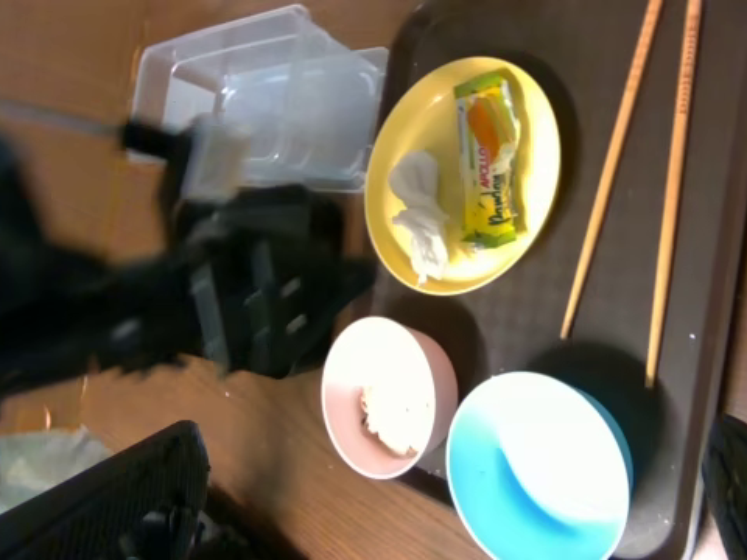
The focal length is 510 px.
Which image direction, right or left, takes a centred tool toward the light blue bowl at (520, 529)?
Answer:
right
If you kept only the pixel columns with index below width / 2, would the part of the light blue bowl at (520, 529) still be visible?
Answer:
no
